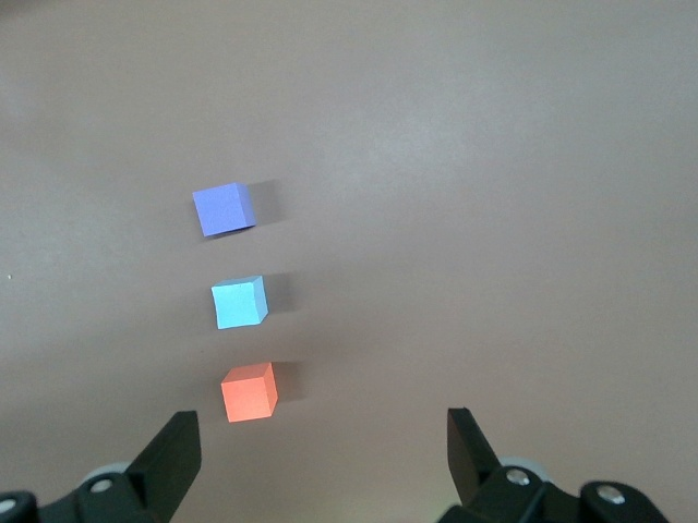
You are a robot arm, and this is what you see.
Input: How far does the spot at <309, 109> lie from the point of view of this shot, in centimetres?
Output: 59.4 centimetres
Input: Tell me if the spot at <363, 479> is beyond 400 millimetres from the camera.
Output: yes
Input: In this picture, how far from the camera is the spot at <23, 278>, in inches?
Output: 24.5 inches
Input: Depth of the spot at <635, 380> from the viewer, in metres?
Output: 0.653 metres
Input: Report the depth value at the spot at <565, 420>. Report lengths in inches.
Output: 26.1 inches
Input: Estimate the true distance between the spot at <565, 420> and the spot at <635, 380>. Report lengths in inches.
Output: 4.9 inches
